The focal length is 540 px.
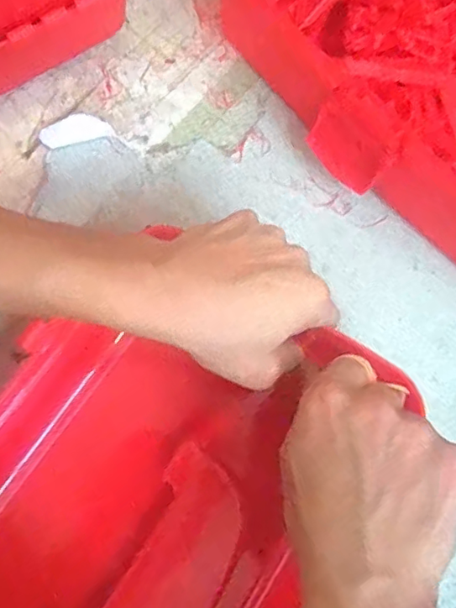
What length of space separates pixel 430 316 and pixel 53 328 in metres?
0.263

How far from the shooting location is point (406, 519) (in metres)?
0.244

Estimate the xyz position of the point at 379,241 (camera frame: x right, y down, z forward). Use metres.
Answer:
(0.115, -0.049, 0.408)

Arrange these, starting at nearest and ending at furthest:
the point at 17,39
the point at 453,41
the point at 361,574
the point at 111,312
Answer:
the point at 361,574, the point at 111,312, the point at 17,39, the point at 453,41

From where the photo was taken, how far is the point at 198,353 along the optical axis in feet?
0.899

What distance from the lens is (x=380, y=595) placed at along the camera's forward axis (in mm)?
231

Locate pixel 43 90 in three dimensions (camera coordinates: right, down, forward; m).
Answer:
(-0.149, -0.173, 0.411)

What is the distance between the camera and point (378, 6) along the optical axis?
368 millimetres

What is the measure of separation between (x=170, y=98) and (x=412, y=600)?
0.360 metres

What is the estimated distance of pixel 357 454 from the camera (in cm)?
25.3

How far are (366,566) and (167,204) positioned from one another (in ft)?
0.883

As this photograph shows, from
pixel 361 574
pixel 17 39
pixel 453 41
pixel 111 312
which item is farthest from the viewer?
pixel 453 41

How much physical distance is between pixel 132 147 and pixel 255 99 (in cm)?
10.8

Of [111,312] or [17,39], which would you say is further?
[17,39]

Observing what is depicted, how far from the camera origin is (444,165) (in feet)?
1.242

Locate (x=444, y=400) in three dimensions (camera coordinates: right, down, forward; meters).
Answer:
(0.150, 0.065, 0.385)

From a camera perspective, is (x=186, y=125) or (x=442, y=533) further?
(x=186, y=125)

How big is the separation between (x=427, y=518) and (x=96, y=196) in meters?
0.296

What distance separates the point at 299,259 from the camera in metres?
0.291

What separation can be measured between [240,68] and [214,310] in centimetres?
25.7

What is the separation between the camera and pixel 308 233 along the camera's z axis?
0.406m

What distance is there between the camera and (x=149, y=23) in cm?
42.8

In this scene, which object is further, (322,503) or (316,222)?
(316,222)
